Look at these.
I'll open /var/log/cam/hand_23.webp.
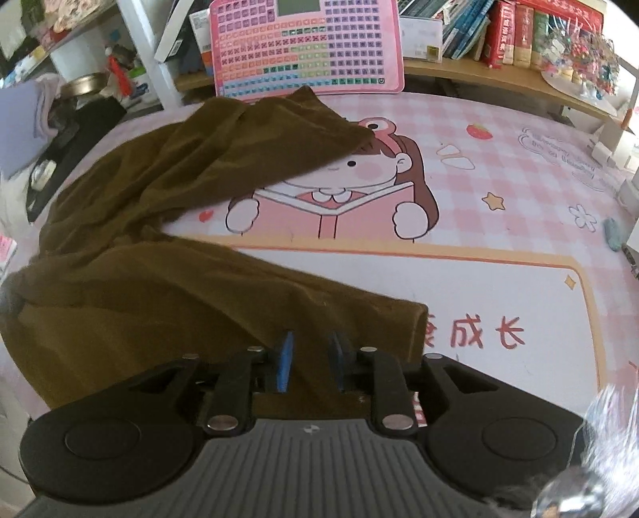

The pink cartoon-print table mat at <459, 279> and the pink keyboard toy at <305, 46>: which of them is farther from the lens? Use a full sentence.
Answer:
Depth comparison of the pink cartoon-print table mat at <459, 279> and the pink keyboard toy at <305, 46>: the farther is the pink keyboard toy.
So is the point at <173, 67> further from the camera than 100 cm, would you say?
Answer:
No.
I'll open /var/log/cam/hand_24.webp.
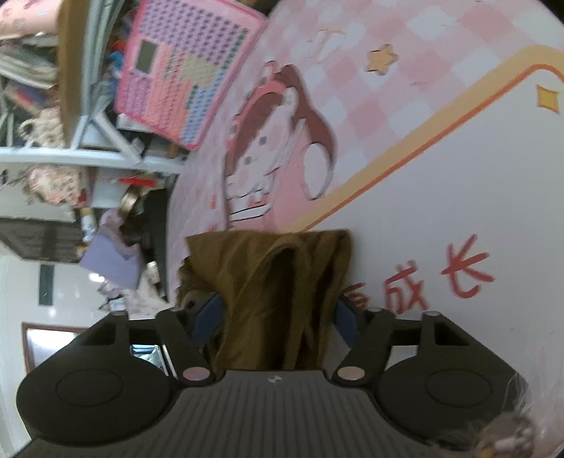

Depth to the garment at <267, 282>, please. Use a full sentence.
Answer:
As far as I can tell, the garment at <267, 282> is 14.4 cm from the camera.
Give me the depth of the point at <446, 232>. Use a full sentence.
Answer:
From the lens, the point at <446, 232> is about 10.7 cm away.
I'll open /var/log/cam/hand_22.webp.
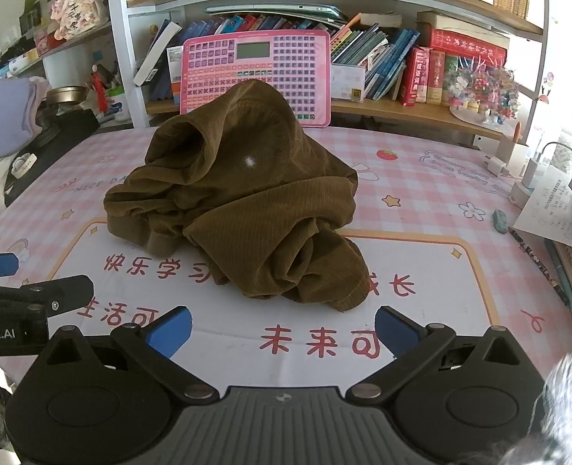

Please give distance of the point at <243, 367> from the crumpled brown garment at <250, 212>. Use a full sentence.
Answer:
The straight-line distance between the point at <243, 367> and the crumpled brown garment at <250, 212> is 12.2 cm.
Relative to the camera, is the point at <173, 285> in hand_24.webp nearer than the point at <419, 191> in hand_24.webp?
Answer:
No.
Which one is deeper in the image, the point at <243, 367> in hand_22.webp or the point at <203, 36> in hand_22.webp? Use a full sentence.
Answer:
Of the point at <203, 36> in hand_22.webp and the point at <243, 367> in hand_22.webp, the one sitting further away is the point at <203, 36> in hand_22.webp.
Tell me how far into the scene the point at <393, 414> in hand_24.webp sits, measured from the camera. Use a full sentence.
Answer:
Looking through the camera, the point at <393, 414> in hand_24.webp is about 4.1 cm away.
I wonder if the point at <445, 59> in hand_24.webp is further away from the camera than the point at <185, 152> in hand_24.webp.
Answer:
No.
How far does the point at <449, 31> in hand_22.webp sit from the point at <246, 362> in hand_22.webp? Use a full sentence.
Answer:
The actual distance between the point at <246, 362> in hand_22.webp and the point at <449, 31> in hand_22.webp is close to 69.5 cm.
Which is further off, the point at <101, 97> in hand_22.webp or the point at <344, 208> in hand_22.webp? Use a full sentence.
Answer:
Comparing the point at <101, 97> in hand_22.webp with the point at <344, 208> in hand_22.webp, the object at greater depth is the point at <101, 97> in hand_22.webp.
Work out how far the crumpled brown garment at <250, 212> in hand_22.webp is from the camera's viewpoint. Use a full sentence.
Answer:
Measured from the camera, the crumpled brown garment at <250, 212> in hand_22.webp is 22.5 cm away.
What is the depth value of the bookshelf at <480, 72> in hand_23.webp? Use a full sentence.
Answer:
The z-distance from the camera to the bookshelf at <480, 72> in hand_23.webp is 36.1 cm.
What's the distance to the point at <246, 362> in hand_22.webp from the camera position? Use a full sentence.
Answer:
The scene depth at the point at <246, 362> in hand_22.webp is 20.2 cm.
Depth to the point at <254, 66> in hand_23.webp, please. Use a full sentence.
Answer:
The point at <254, 66> in hand_23.webp appears at a camera distance of 40.4 cm.
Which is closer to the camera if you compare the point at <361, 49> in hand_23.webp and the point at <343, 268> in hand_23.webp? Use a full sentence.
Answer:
For the point at <361, 49> in hand_23.webp versus the point at <343, 268> in hand_23.webp, closer to the camera is the point at <343, 268> in hand_23.webp.
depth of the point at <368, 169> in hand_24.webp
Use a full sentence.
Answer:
The point at <368, 169> in hand_24.webp is at a depth of 15.1 cm.
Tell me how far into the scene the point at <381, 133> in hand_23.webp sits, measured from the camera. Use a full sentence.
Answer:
The estimated depth of the point at <381, 133> in hand_23.webp from the camera is 33.4 cm.
